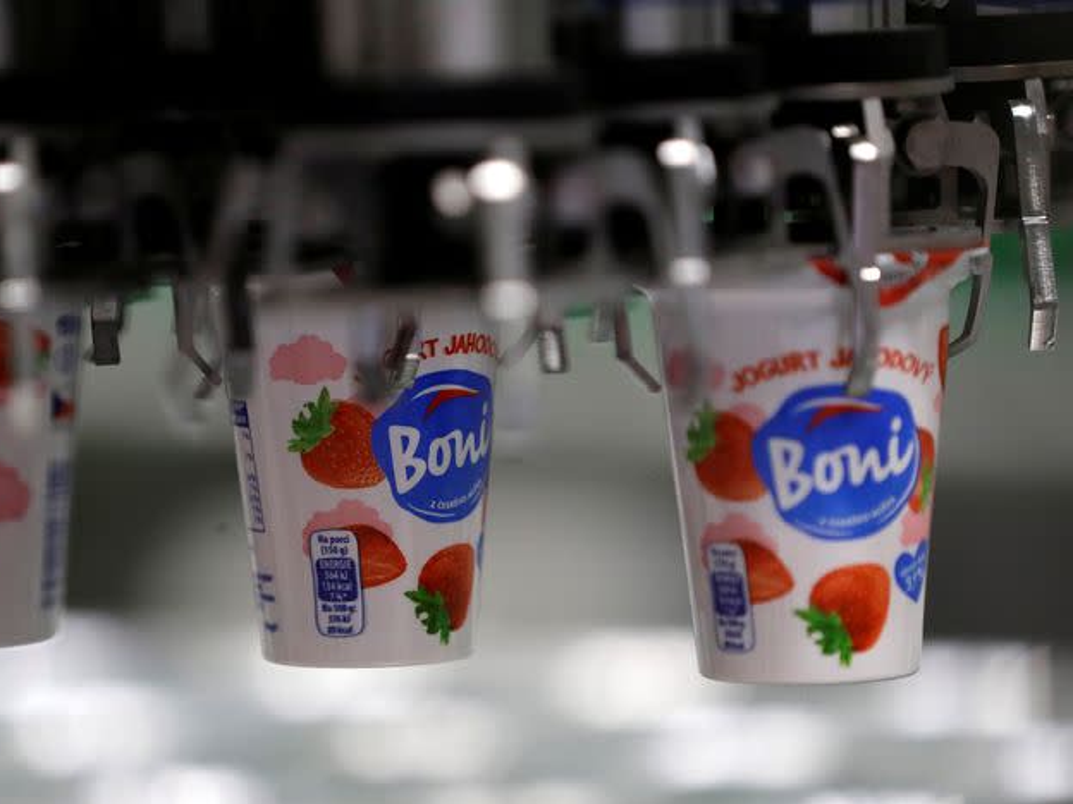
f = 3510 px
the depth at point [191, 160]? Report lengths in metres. Point [191, 160] sits about 0.65 m away.
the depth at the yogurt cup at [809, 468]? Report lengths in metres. The yogurt cup at [809, 468] sits about 0.75 m away.
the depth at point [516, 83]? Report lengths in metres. Point [516, 83] sits about 0.63 m away.
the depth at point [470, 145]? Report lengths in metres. Point [470, 145] sits about 0.63 m away.
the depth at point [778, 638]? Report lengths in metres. Point [778, 638] sits about 0.76 m away.
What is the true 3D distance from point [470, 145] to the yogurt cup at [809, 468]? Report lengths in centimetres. The distance is about 15 cm.
